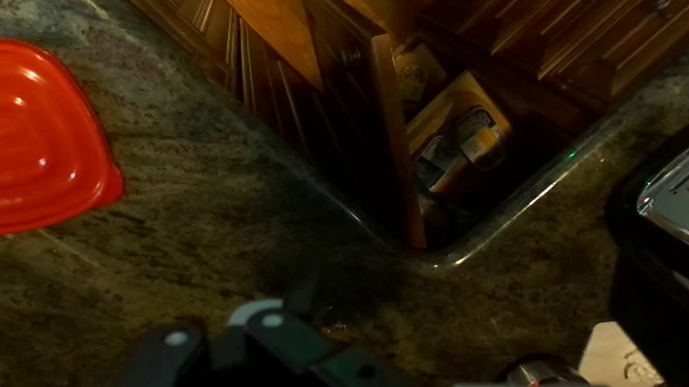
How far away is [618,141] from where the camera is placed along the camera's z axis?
1.849ft

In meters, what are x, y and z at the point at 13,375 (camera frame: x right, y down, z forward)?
(-0.344, 0.190, 0.563)

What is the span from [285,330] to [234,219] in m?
0.425

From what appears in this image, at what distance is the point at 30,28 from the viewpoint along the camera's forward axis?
43.0cm

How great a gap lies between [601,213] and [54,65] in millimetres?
561

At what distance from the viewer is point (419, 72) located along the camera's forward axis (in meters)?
1.217

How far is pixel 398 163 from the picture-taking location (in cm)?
58.4

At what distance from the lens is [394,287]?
59.6 centimetres

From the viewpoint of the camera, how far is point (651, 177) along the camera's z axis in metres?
0.547

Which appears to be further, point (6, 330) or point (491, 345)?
point (491, 345)

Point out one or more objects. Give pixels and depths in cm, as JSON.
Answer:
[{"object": "red lid", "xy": [2, 137], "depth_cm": 45.8}]

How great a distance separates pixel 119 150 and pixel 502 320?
1.533 feet

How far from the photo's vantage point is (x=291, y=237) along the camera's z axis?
545 mm

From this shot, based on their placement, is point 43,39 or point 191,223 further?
point 191,223

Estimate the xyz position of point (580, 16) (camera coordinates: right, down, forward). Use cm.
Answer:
(33.7, -25.3, 76.3)

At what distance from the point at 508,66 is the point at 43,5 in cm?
64.2

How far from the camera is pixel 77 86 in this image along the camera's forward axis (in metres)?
0.449

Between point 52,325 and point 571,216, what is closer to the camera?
point 52,325
